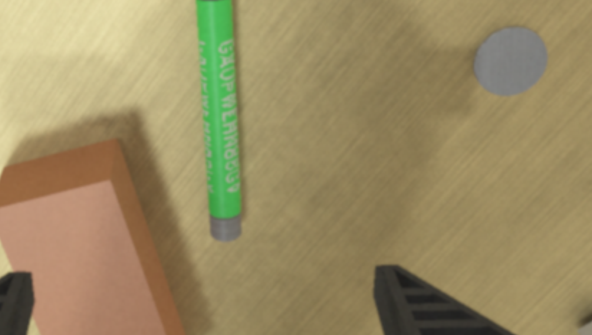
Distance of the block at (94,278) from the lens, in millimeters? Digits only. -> 272
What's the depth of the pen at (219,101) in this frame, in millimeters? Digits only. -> 269
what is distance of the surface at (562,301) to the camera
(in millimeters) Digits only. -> 321
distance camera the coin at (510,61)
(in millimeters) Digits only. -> 280
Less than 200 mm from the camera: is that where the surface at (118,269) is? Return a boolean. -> False
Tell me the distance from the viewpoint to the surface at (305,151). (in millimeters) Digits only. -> 289
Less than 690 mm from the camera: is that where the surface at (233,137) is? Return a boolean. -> True
